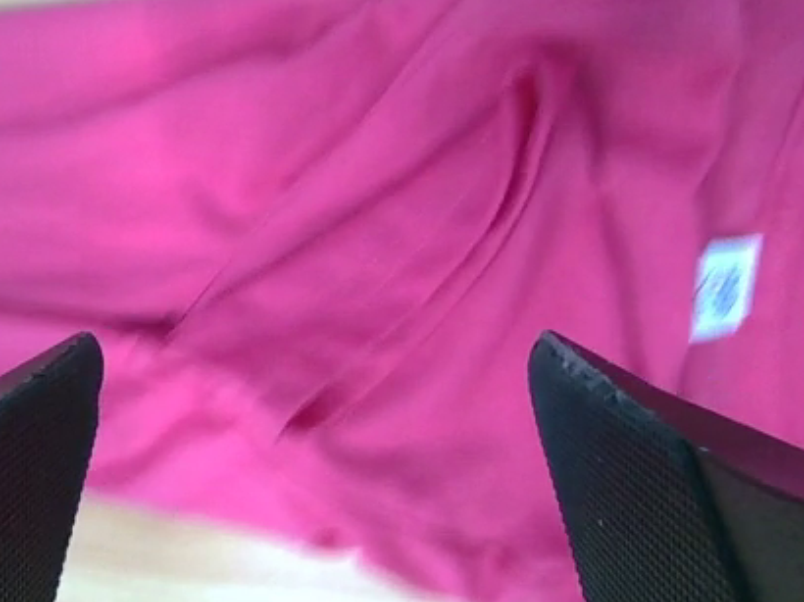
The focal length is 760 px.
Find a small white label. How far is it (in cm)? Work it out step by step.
Location: (730, 261)
Endpoints: (717, 337), (731, 240)
Size in pixels = √((731 - 717)² + (337 - 240)²) = 98 px
Real size ≈ 3.0 cm
Depth = focal length · real size / size in pixels = 760 · 3.0 / 98 = 23.3 cm
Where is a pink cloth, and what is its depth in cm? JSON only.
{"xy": [316, 202], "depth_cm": 25.0}
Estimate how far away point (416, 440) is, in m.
0.252
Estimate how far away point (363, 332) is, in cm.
25.3
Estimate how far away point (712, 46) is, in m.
0.194
